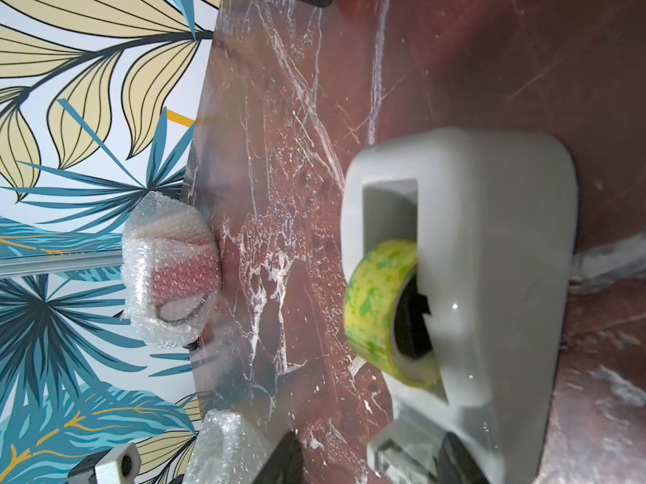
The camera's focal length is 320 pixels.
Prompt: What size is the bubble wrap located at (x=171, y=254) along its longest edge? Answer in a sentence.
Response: The estimated length of the bubble wrap located at (x=171, y=254) is 19.4 centimetres.

